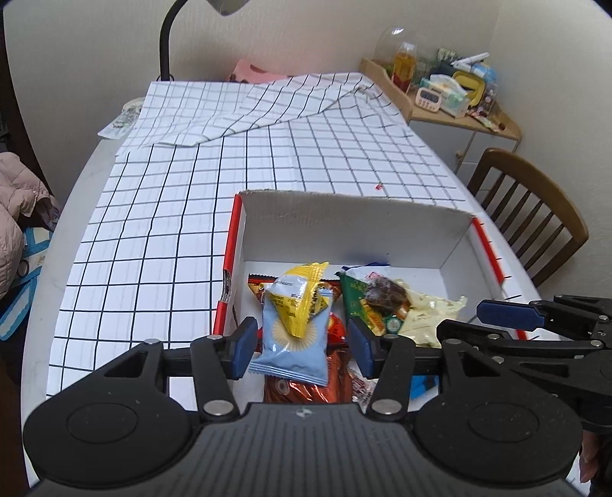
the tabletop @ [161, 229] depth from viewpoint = 37.6 cm.
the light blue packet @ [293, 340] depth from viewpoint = 21.8 cm.
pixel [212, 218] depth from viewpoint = 40.0 cm.
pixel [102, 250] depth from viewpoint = 34.0 cm.
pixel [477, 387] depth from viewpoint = 6.0 cm.
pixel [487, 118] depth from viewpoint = 85.1 cm.
